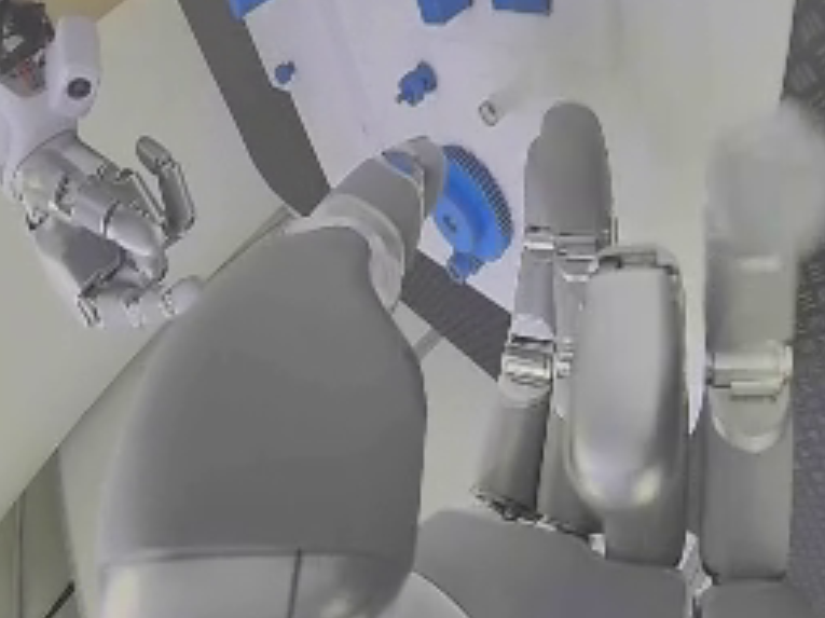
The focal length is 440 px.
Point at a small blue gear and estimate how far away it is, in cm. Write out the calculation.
Location: (473, 221)
Opposite edges: (472, 153), (472, 276)
Apparent span = 276 - 153 = 123 px
Actual span ≈ 6.7 cm
Depth = focal length × actual span / apparent span = 440 × 6.7 / 123 = 24.0 cm
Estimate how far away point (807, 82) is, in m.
0.10
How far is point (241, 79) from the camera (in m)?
0.51
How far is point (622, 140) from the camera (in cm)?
15.2
